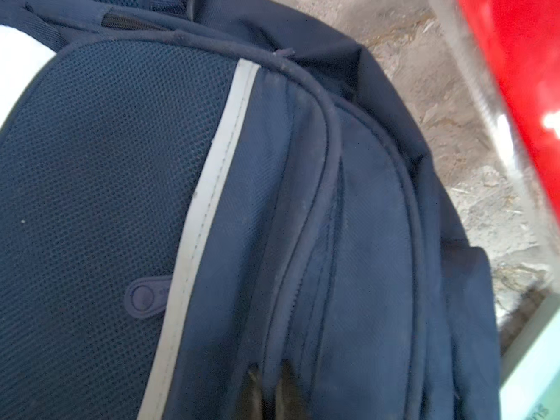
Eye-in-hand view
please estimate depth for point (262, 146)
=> 0.114 m
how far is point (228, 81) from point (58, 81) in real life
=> 0.087 m
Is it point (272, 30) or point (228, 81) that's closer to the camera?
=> point (228, 81)
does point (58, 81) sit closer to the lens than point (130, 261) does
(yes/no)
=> no
